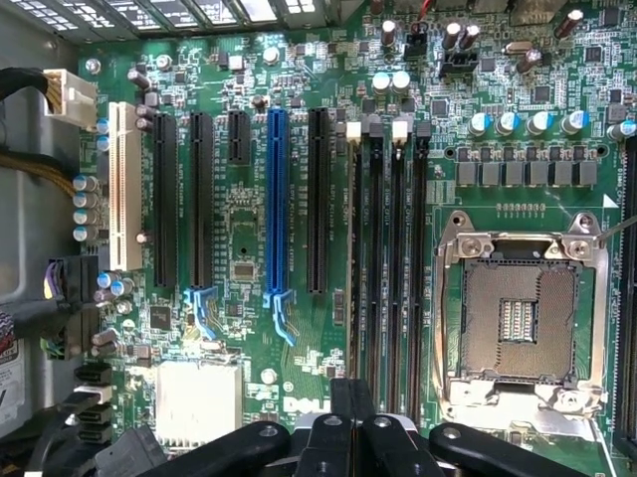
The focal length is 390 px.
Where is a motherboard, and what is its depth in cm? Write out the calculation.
Pixel: (376, 198)
Edge pixels: (79, 226), (620, 238)
Size in pixels = √((620 − 79)² + (238 − 226)²) = 541 px
True size ≈ 27.0 cm
Depth = focal length × true size / size in pixels = 390 × 27.0 / 541 = 19.5 cm
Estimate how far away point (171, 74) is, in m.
0.207
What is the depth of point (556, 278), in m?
0.180
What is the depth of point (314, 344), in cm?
20.2
